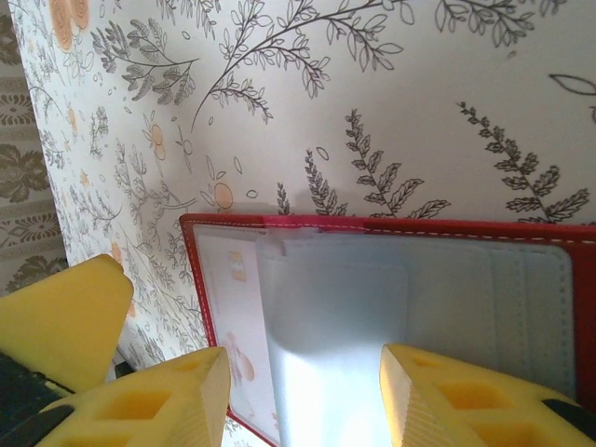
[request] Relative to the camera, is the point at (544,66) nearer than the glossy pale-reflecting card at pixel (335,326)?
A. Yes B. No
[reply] A. Yes
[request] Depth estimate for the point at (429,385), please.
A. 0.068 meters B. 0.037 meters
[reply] A. 0.068 meters
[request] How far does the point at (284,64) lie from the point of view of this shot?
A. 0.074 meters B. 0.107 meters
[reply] B. 0.107 meters
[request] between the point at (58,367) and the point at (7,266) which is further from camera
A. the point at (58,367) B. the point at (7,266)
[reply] B. the point at (7,266)
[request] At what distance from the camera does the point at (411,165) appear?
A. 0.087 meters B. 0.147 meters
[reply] A. 0.087 meters
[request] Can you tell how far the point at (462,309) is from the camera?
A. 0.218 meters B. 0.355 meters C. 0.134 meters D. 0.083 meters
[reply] D. 0.083 meters
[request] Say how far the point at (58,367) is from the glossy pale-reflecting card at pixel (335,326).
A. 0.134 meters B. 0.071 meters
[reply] B. 0.071 meters
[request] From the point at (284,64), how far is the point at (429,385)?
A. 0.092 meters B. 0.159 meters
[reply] A. 0.092 meters
